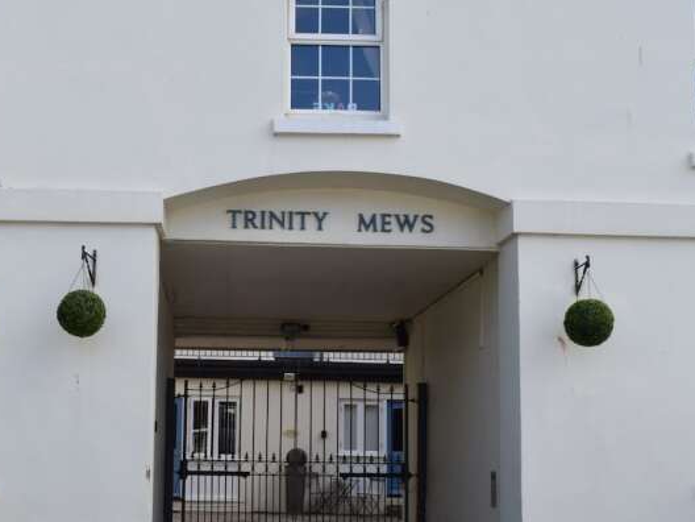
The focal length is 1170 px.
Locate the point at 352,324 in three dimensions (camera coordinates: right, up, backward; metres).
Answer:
(0.07, -0.91, -16.69)

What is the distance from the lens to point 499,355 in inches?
402

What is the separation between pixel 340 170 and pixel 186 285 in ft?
12.8

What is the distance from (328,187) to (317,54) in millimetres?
1166

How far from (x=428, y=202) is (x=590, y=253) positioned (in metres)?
1.45

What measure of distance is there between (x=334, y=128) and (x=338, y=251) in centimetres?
132

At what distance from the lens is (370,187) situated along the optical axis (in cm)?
989

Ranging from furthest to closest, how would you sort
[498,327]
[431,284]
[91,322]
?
[431,284] > [498,327] > [91,322]

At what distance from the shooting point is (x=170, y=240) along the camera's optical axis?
9868 millimetres

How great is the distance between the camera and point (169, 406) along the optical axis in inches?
513

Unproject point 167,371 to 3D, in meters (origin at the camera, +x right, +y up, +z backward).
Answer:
(-2.13, -1.30, -13.80)

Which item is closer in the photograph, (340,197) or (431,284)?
(340,197)

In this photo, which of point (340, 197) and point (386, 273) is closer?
point (340, 197)

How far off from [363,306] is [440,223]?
465 cm

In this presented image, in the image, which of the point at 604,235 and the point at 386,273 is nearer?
the point at 604,235

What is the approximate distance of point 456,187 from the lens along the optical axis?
9.62 meters

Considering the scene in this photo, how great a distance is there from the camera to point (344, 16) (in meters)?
10.1

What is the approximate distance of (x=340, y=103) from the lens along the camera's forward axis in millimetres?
9953

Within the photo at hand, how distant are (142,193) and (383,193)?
6.73 feet

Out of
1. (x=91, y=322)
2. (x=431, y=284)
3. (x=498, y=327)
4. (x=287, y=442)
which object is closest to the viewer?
(x=91, y=322)

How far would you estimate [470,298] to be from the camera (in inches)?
465

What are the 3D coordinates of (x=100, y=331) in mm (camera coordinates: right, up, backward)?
(-1931, -551, -9124)

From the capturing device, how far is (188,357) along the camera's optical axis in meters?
25.1
